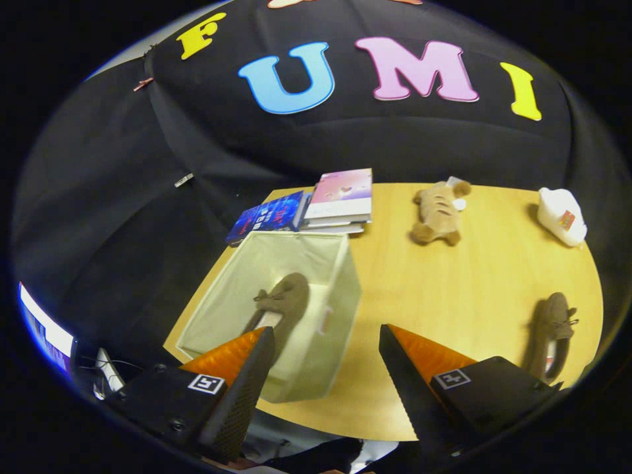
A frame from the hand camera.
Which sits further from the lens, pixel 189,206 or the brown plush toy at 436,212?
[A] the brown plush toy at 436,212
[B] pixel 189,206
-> B
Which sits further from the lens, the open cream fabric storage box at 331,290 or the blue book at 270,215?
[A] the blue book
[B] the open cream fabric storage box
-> A
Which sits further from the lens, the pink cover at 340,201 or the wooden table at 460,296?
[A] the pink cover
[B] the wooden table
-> A
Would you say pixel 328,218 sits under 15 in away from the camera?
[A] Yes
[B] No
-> B
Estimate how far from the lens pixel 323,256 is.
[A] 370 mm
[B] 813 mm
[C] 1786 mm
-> A
